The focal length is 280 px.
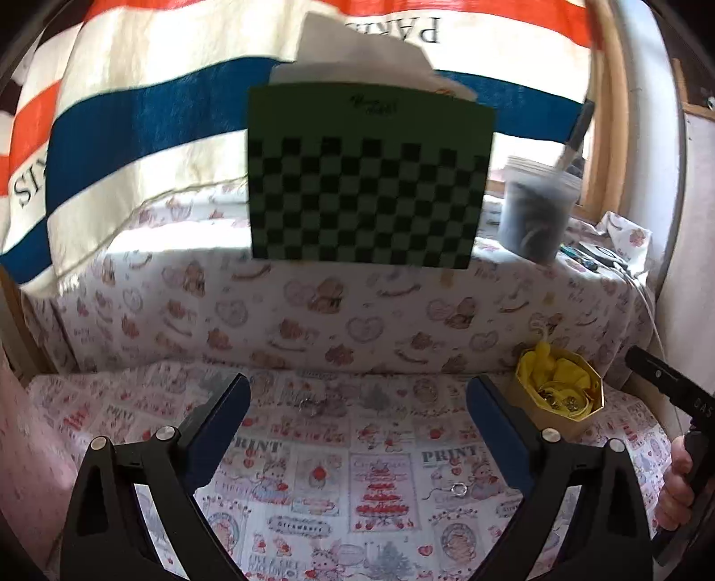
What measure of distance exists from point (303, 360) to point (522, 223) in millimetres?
272

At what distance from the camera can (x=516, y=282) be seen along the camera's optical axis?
239 mm

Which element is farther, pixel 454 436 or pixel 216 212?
pixel 216 212

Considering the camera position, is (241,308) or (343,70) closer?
(343,70)

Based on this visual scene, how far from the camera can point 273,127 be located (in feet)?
0.482

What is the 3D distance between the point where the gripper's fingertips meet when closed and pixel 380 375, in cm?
16.9

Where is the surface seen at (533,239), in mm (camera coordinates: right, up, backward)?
(185, 61, -239)

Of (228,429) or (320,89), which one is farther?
(320,89)

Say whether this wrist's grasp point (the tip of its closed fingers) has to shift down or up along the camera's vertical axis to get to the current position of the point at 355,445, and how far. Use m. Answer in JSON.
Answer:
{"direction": "down", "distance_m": 0.092}

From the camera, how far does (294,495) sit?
165mm

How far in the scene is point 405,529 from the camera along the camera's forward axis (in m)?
0.145

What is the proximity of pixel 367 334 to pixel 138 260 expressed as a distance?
25.1cm

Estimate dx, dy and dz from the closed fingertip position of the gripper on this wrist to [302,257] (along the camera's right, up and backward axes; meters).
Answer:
(-0.039, 0.065, -0.070)

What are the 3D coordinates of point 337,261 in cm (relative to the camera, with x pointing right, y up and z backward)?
(-1.4, 2.7, -20.3)

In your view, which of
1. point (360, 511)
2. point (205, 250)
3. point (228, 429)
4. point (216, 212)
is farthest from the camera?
point (216, 212)

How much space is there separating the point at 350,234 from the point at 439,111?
10.8 centimetres

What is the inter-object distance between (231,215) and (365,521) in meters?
0.343

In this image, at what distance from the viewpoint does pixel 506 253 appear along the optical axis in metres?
0.244

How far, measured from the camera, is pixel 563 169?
206 millimetres

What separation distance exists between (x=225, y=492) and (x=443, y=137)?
0.987 ft

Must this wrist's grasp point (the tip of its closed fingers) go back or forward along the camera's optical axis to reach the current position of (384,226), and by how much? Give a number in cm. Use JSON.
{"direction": "forward", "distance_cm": 5.8}

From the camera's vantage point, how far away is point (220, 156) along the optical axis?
6.89 inches

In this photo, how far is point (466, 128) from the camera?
0.487 feet

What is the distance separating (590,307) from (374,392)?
0.933 ft

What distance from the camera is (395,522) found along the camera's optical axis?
0.152 meters

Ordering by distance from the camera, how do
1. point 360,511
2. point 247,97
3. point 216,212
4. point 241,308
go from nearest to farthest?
1. point 247,97
2. point 360,511
3. point 241,308
4. point 216,212

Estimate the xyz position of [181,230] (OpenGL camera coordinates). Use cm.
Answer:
(-19.7, 7.7, -25.8)
